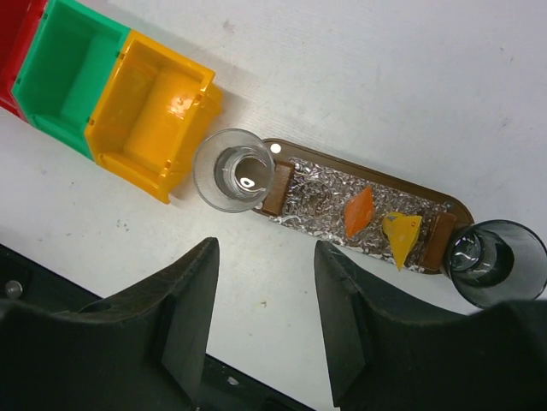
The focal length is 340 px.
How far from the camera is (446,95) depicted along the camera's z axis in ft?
1.389

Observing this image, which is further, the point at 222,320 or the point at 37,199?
the point at 37,199

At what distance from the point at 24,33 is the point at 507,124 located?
0.699 meters

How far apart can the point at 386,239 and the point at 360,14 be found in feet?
0.976

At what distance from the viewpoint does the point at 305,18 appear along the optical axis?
0.447 metres

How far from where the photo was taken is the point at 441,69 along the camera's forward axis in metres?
0.423

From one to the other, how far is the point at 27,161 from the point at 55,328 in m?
0.607

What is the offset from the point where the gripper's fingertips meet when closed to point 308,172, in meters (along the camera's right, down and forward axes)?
(0.042, -0.053, 0.213)

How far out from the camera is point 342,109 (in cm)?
44.5

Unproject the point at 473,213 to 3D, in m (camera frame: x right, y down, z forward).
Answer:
(0.256, 0.012, 0.424)

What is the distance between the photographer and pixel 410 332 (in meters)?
0.049

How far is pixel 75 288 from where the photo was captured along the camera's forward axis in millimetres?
519

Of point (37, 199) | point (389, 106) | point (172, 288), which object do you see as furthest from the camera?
point (37, 199)

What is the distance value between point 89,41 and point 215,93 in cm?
22.8

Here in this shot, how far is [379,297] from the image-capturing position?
0.081 m

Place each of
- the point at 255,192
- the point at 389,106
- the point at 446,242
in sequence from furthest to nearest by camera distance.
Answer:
the point at 389,106, the point at 255,192, the point at 446,242

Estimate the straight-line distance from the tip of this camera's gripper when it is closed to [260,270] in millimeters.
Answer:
330

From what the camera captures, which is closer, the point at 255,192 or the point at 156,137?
the point at 255,192

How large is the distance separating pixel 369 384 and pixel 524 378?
0.045 m

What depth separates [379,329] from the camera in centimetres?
6.2

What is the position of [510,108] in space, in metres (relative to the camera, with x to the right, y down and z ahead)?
(0.296, -0.119, 0.412)

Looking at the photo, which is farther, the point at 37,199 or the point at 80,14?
the point at 37,199

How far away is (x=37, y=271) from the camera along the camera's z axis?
0.528m

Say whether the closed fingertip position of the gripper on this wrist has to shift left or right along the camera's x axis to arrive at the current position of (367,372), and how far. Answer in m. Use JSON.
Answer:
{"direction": "right", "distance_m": 0.023}

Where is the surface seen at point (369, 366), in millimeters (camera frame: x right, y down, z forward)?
(20, 33, 68)

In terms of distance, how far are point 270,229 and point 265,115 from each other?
15.6cm

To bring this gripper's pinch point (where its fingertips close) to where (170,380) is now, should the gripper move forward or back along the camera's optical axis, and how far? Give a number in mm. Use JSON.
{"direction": "back", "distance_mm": 72}
